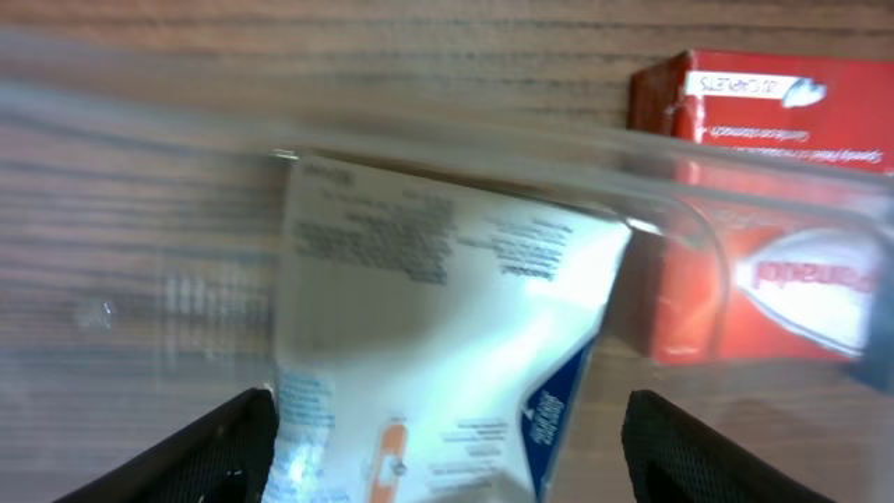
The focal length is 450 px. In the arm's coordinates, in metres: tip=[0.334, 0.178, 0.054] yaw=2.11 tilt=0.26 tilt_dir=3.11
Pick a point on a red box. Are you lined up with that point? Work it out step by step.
Red box: pixel (789, 106)
Spot straight below the gripper: (432, 374)
Offset right in the image: about 0.098 m
Offset up in the image: about 0.067 m
Image right, in the arm's axes = (cos(yaw), sin(yaw)) = (cos(2.11), sin(2.11)) = (-0.513, 0.858)
Image up, in the arm's axes = (-sin(yaw), cos(yaw)) = (-0.858, -0.513)
Move = offset right * image right + offset up * image up = 0.098 * (-0.513, 0.858) + 0.067 * (-0.858, -0.513) = (-0.108, 0.050) m
New position = tip + move = (0.334, 0.178) + (-0.108, 0.050) = (0.226, 0.228) m
Distance to move = sqrt((-0.108)^2 + 0.050^2) = 0.119 m
Lined up (within 0.02 m)? 0.119 >= 0.02, so no
